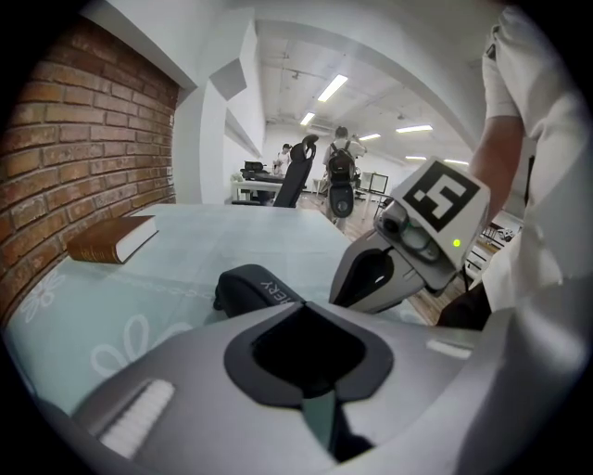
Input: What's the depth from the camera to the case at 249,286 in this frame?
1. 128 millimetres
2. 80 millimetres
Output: 1
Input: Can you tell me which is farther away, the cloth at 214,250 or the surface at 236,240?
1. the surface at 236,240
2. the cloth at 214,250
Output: 1
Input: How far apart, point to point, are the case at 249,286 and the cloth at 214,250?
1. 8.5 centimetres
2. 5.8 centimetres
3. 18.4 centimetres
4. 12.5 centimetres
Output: 3
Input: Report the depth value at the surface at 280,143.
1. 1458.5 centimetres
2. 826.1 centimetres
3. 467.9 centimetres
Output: 3
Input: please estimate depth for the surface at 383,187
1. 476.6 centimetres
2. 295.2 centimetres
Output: 2
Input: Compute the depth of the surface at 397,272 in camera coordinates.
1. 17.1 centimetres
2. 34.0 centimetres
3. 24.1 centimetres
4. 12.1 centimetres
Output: 4
